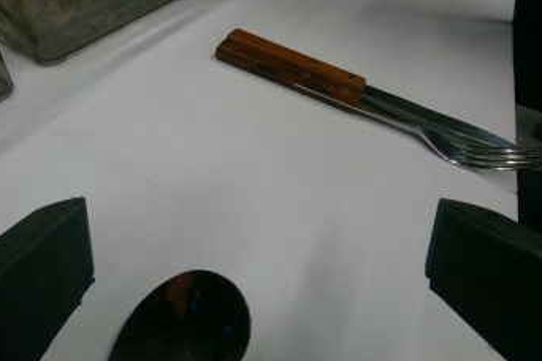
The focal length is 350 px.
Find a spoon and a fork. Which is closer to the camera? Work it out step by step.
Spoon: at (181, 330), depth ≈ 10.6 cm
Fork: at (480, 148), depth ≈ 19.6 cm
Depths: 10.6 < 19.6
Closer: spoon
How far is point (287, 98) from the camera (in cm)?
21.6
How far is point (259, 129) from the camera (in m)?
0.194
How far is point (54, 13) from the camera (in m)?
0.191
